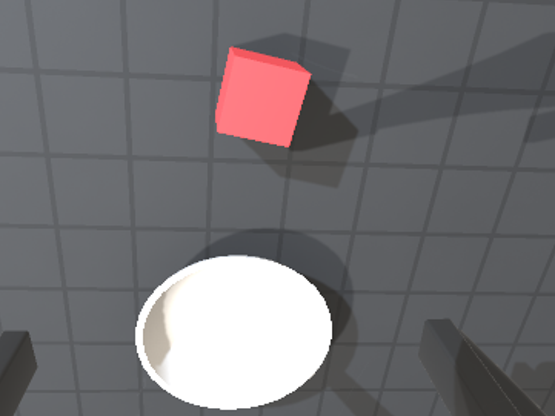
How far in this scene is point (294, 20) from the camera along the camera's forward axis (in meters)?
0.16

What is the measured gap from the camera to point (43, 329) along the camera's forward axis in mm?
205

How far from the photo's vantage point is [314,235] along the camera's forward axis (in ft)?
0.67

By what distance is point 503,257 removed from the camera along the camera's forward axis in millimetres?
224

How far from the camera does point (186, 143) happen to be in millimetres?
175

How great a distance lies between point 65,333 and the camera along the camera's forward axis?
0.21m

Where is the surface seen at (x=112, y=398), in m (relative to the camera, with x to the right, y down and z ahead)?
(-0.087, 0.100, 0.230)

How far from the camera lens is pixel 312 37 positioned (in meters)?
0.17

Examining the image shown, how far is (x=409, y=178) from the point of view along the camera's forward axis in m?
0.20
